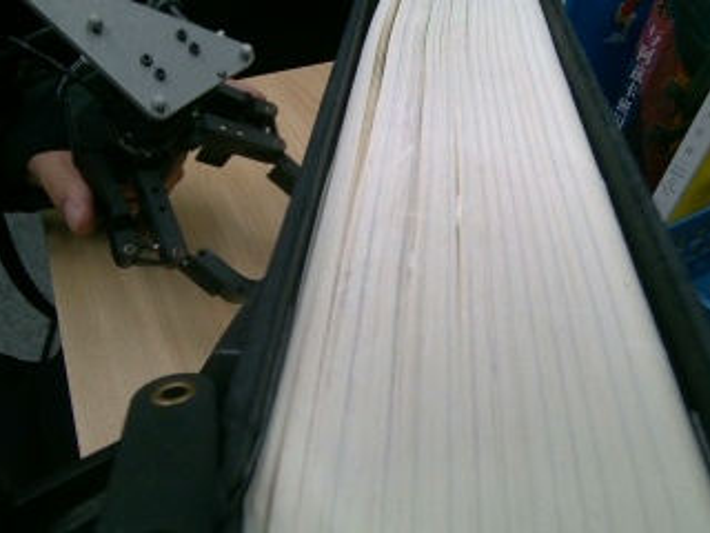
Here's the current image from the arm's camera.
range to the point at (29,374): 35 centimeters.
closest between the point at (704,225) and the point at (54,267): The point at (704,225).
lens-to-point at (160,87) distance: 21 centimeters.
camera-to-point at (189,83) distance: 22 centimeters.
